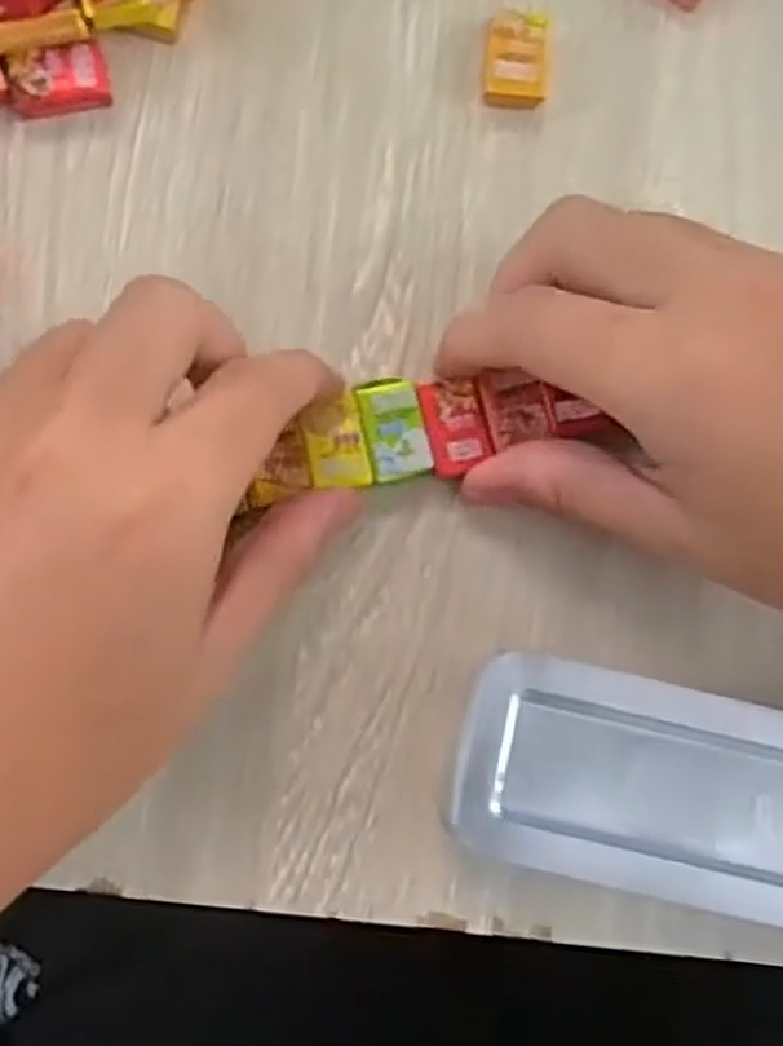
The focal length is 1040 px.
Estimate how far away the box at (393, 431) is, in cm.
27.9
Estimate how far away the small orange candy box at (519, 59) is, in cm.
30.0
